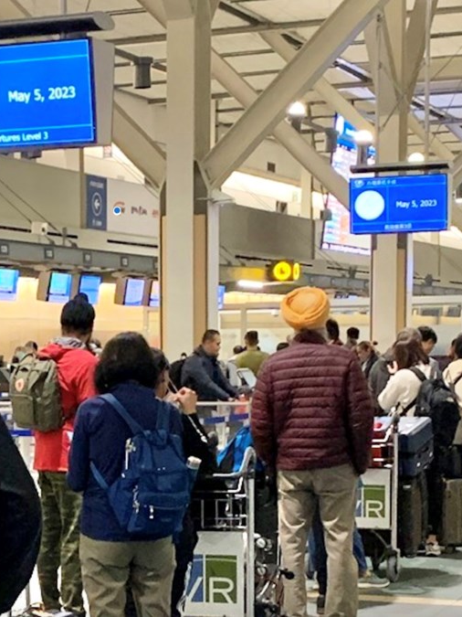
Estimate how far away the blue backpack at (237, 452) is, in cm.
595.7
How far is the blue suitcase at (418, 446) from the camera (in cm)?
760.5
